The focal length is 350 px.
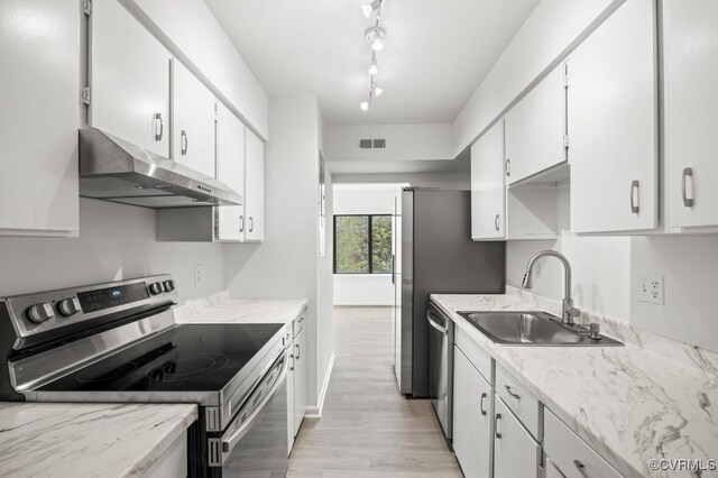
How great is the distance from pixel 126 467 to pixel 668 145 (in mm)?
1585

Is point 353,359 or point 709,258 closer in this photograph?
point 709,258

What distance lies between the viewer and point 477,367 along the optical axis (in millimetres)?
1778

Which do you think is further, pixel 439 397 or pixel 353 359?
pixel 353 359

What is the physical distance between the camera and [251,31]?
80.0 inches

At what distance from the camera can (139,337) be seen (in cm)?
156

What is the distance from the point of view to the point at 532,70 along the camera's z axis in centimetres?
185

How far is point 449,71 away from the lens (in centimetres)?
250

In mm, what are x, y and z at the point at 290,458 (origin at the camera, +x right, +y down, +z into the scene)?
(-434, 1380, 2207)

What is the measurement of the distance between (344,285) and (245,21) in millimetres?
5662

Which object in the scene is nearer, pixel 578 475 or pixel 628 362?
pixel 578 475

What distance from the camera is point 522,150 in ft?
6.66

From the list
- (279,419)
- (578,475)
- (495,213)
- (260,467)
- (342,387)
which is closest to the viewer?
(578,475)

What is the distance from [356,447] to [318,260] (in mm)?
1350

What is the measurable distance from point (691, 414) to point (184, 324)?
2.07 metres

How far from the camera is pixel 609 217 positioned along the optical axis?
125 centimetres

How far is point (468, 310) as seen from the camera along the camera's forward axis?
7.73ft

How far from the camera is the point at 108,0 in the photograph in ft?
3.64

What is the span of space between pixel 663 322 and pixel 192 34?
2361 mm

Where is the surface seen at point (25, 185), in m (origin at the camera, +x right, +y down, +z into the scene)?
(-0.79, -0.13, 0.83)

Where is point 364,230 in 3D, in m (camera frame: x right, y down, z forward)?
(0.10, -0.17, 7.13)

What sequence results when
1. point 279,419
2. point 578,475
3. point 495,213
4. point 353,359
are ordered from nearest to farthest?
point 578,475 → point 279,419 → point 495,213 → point 353,359

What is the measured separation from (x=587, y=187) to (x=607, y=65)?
45cm
